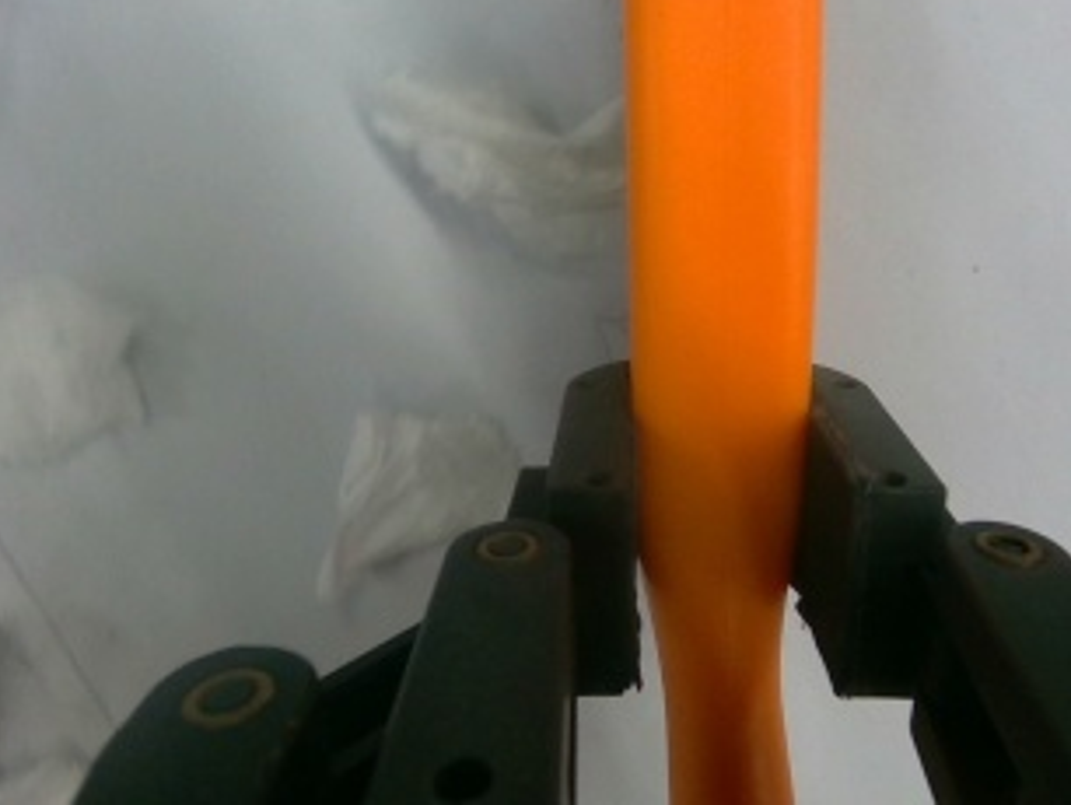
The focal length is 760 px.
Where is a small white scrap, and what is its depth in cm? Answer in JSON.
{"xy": [22, 369], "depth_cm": 13.5}
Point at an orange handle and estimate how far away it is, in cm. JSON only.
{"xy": [722, 19], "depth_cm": 7.9}
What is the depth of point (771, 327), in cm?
8.7
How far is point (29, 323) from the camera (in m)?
0.135
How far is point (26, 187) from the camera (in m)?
0.135
